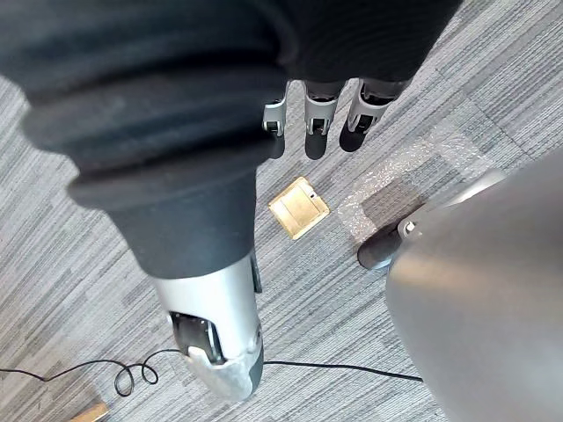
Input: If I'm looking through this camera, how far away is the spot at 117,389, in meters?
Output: 0.746 meters
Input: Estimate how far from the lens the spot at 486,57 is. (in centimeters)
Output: 50.2 centimeters
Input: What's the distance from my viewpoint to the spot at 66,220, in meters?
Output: 0.851 meters
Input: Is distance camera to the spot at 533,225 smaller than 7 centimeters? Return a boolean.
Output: false
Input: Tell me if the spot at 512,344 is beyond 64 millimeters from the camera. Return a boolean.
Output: true
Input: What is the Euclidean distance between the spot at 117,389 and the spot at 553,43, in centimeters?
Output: 128.6 centimeters
